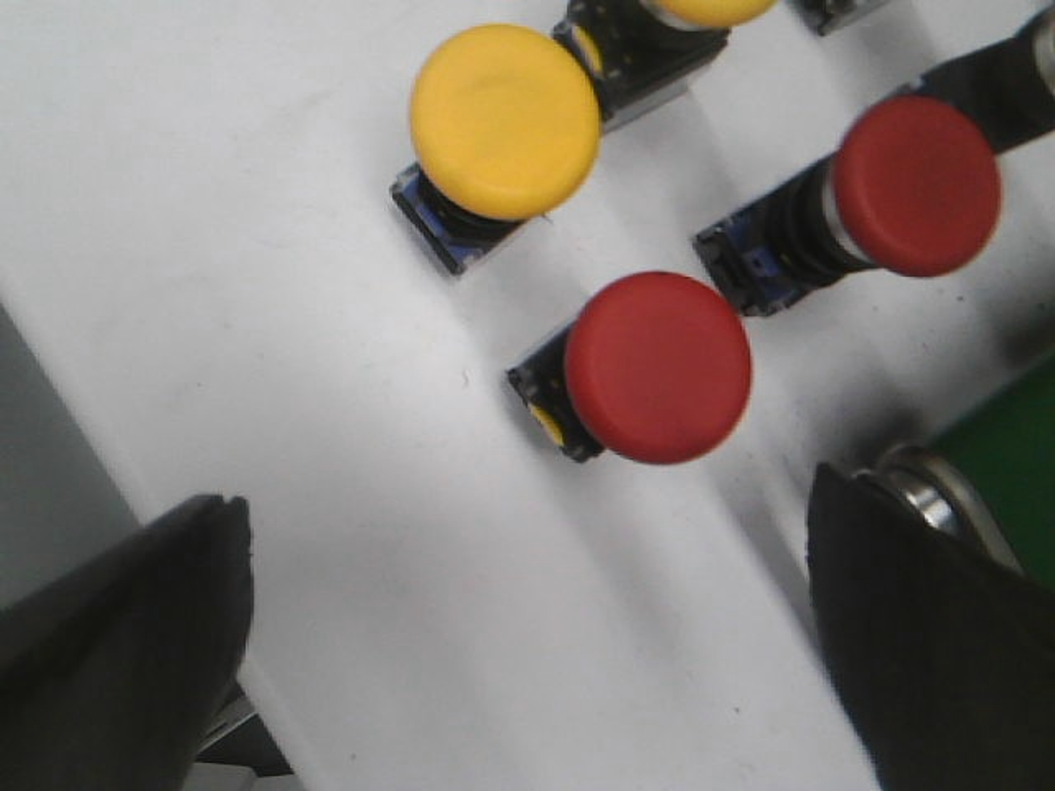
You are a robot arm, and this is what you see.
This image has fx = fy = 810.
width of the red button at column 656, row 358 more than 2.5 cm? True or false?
True.
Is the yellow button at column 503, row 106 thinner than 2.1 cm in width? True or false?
False.
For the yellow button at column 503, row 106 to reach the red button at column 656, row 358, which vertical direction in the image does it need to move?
Down.
